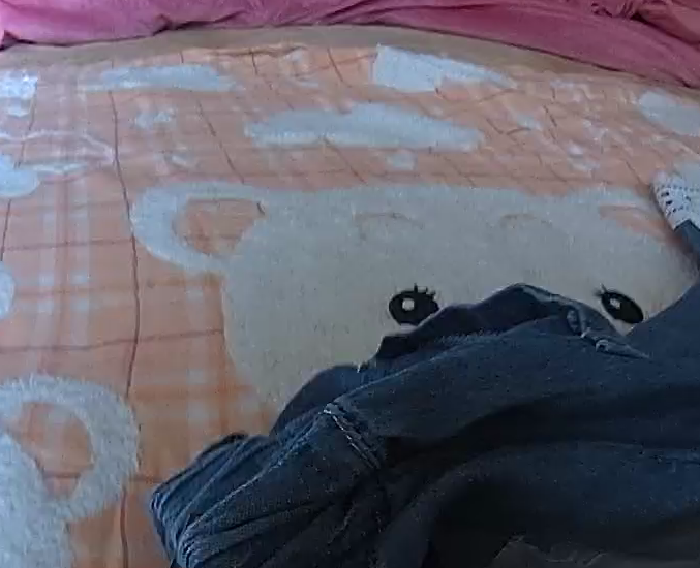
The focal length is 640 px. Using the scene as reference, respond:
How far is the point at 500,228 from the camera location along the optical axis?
0.38m

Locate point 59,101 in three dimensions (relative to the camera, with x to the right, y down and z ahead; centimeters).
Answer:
(-25.7, -17.4, 52.1)

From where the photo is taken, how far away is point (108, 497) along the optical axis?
0.20m

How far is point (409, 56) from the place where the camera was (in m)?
0.59

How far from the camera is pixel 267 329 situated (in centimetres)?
28.1

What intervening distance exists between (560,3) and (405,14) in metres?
0.23

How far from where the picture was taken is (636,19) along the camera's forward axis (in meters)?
0.83

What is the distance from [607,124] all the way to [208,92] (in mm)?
367

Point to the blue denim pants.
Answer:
(601, 436)

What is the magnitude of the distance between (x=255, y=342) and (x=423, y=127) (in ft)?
0.95

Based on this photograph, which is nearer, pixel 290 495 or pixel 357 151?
pixel 290 495

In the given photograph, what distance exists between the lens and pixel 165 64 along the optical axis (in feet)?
2.01

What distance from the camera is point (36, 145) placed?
1.436ft

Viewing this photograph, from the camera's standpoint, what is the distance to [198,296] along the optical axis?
0.30 m

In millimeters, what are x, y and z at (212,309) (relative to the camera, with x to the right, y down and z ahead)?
(-64, 11, 291)

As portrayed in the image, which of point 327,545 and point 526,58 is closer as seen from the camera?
point 327,545

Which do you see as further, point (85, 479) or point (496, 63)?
point (496, 63)

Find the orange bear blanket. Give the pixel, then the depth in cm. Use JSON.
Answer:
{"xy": [55, 302], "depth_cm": 28.9}

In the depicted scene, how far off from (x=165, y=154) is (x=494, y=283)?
0.24 m
